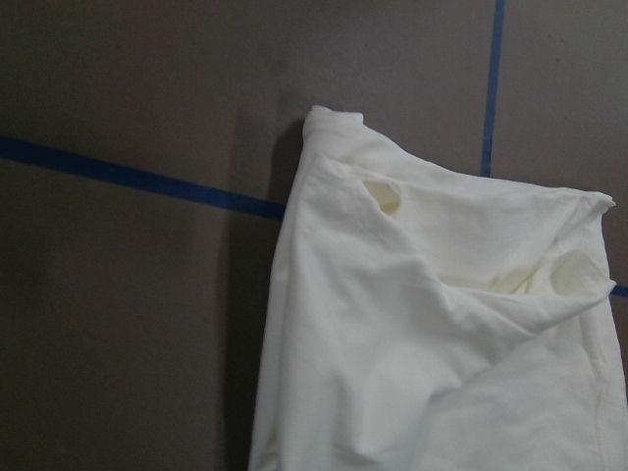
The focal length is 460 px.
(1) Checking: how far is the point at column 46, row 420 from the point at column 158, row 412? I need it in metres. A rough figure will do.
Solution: 0.05
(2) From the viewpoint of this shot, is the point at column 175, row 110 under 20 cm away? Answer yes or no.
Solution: no
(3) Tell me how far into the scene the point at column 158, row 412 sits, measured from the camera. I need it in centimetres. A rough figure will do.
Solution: 24
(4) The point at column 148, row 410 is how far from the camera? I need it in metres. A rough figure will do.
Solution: 0.24
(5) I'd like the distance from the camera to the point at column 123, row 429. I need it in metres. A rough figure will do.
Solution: 0.23
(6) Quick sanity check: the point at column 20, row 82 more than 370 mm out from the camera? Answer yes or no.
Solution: no
